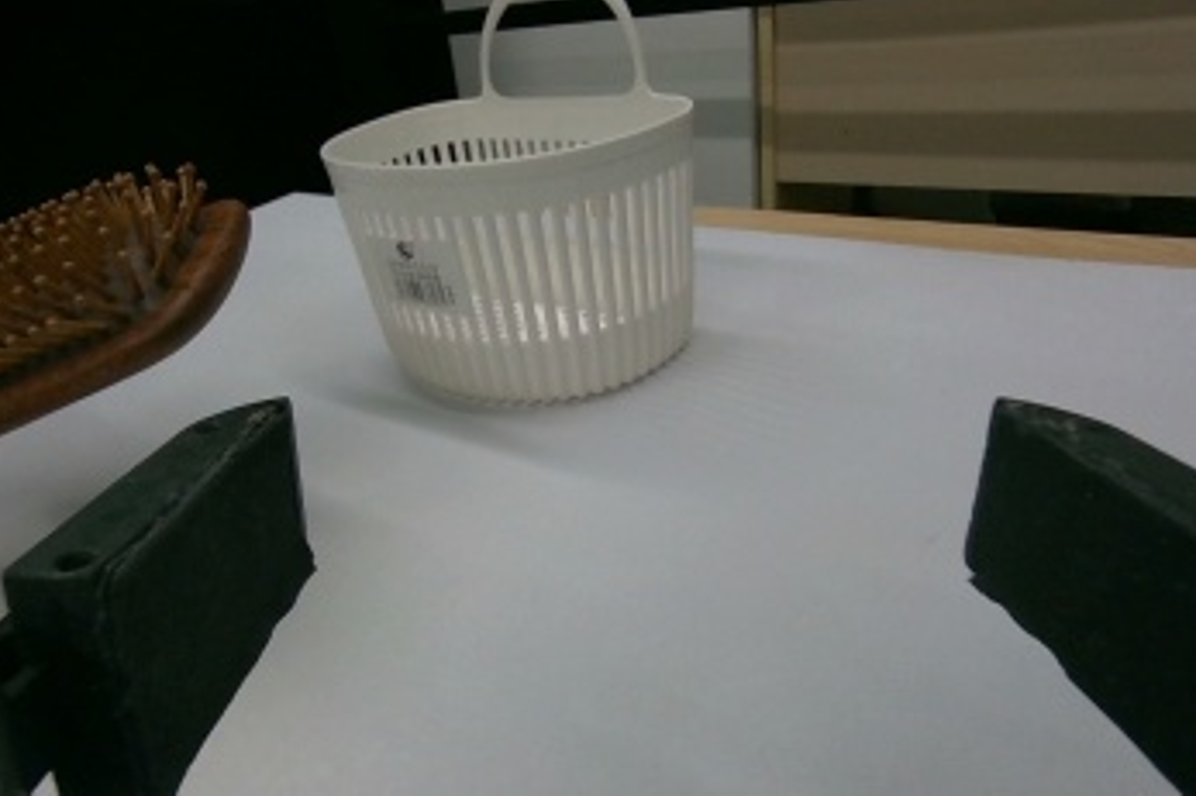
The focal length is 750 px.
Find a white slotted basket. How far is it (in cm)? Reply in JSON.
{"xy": [529, 263], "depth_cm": 27.1}
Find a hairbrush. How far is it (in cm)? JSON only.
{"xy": [29, 332], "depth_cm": 19.9}
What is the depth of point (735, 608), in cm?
20.1
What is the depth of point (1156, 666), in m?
0.07
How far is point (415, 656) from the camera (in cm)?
20.2
